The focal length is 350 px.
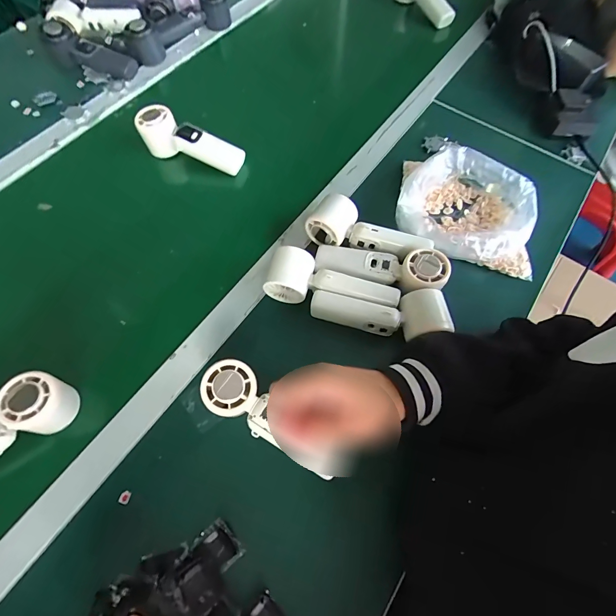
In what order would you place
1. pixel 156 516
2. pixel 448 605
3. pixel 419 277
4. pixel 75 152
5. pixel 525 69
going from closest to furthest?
pixel 448 605 → pixel 156 516 → pixel 419 277 → pixel 75 152 → pixel 525 69

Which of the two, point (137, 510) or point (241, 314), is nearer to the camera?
point (137, 510)

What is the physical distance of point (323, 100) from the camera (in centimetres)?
115.7

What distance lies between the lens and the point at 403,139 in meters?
0.588

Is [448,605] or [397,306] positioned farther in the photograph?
[397,306]

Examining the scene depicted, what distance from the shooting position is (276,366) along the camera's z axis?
1.397 feet

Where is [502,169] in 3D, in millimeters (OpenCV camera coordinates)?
(280, -199, 496)

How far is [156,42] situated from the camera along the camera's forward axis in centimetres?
62.9

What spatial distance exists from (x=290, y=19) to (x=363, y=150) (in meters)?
0.669

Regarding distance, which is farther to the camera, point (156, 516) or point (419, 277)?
point (419, 277)

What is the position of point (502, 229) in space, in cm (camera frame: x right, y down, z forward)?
(25.9, -10.4, 45.9)

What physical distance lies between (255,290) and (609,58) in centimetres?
75.5

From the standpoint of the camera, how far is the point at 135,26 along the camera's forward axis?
603mm

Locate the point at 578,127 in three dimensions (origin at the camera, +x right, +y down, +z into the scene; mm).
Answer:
(452, -301, 577)

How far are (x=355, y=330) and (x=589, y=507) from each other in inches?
10.55

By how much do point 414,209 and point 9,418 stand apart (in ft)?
1.694

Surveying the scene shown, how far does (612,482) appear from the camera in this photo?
0.291 metres

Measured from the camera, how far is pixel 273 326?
1.443 ft

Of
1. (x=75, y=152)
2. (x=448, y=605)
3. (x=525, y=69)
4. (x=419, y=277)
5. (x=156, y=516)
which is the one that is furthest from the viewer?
(x=525, y=69)

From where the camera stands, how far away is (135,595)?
31.5cm

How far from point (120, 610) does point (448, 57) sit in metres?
0.977

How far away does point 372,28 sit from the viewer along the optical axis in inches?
33.20

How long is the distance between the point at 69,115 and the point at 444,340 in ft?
2.267
